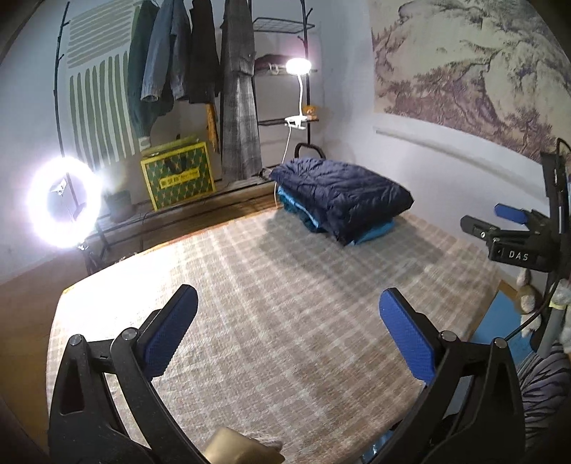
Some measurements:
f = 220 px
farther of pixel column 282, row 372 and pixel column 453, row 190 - pixel column 453, row 190
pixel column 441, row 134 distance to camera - 80.2 centimetres
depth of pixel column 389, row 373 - 26.6 centimetres
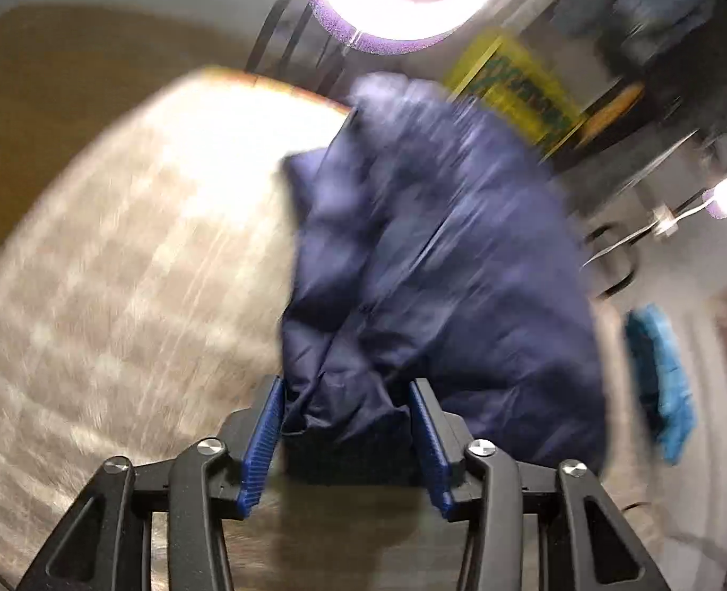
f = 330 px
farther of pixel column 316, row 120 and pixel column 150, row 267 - pixel column 316, row 120
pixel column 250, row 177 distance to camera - 21.1 centimetres
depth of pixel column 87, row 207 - 14.5 centimetres
